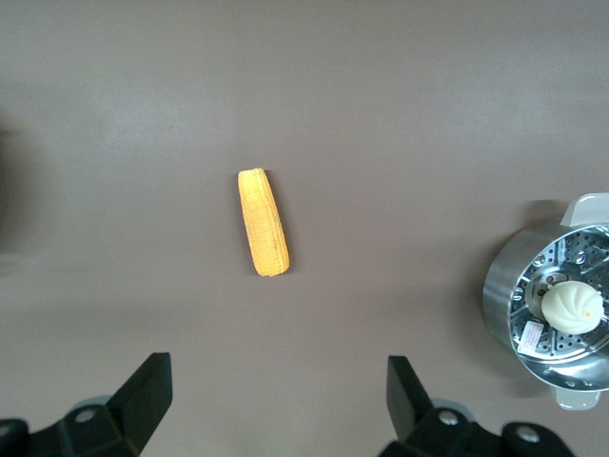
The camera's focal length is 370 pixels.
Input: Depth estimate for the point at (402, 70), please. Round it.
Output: The depth is 52 centimeters.
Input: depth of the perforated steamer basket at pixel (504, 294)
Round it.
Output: That's 51 centimeters.
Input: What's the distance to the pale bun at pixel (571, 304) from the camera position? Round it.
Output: It's roughly 53 centimeters from the lens.
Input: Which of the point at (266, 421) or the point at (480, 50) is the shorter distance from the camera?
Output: Looks like the point at (480, 50).
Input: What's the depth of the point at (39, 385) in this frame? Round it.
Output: Looks like 59 centimeters.
